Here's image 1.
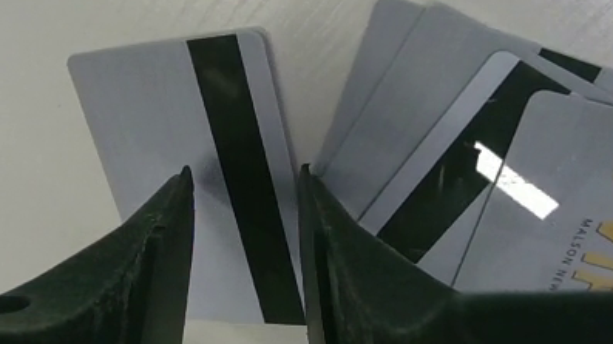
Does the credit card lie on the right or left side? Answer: left
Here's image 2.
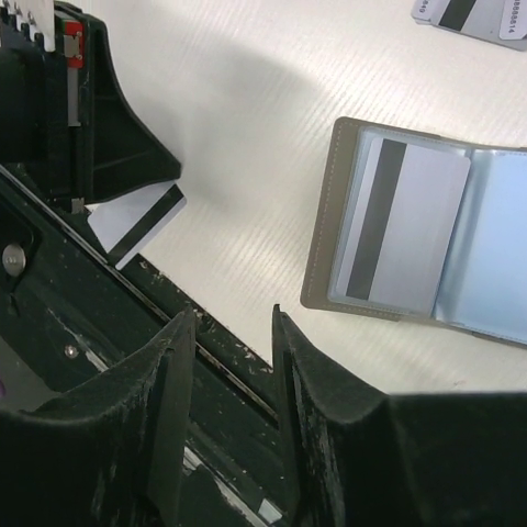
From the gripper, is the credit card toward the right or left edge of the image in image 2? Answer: right
